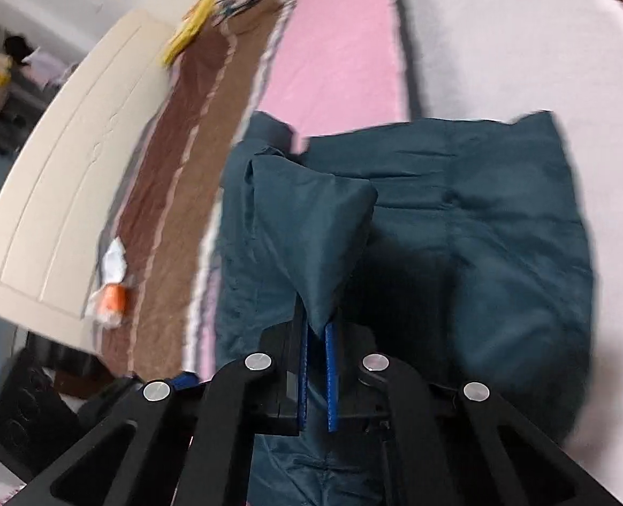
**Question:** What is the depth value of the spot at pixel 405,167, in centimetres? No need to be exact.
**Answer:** Roughly 22 centimetres.

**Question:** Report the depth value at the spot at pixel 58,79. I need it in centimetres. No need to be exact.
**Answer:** Close to 134 centimetres.

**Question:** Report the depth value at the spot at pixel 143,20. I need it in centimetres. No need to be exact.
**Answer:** Maybe 129 centimetres.

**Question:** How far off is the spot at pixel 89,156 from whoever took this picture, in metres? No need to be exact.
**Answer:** Somewhere near 1.10 metres.

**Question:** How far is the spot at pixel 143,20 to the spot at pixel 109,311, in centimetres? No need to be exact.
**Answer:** approx 157 centimetres

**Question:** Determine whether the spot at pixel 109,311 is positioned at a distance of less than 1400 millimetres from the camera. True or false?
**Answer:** True

